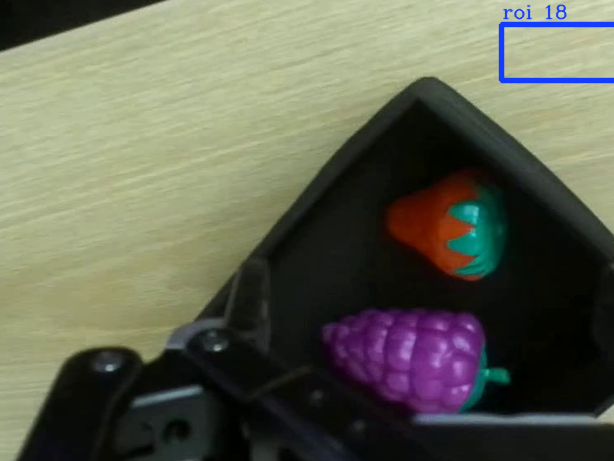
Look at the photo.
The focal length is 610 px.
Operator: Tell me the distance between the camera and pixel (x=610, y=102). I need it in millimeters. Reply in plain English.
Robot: Pixel (x=610, y=102) sits 255 mm from the camera.
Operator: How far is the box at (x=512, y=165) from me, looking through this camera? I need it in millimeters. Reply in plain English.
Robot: Along the camera's viewing axis, the box at (x=512, y=165) is 228 mm out.
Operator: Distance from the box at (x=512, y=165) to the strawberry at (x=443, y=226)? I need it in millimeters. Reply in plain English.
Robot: Taking depth into account, the strawberry at (x=443, y=226) and the box at (x=512, y=165) are 37 mm apart.
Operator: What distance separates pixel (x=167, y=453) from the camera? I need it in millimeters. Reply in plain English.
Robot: Pixel (x=167, y=453) is at a depth of 116 mm.
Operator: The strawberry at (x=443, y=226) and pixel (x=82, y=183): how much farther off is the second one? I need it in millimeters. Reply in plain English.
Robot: The front-to-back separation from the strawberry at (x=443, y=226) back to pixel (x=82, y=183) is 72 mm.
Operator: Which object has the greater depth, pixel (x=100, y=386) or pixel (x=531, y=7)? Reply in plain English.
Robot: Of the pair pixel (x=100, y=386) and pixel (x=531, y=7), the one farther out is pixel (x=531, y=7).
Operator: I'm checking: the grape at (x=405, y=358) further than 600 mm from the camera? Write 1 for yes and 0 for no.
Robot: 0
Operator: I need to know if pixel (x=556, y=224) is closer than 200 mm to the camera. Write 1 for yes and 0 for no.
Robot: 0
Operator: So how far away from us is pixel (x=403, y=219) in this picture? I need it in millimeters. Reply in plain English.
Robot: The depth of pixel (x=403, y=219) is 266 mm.
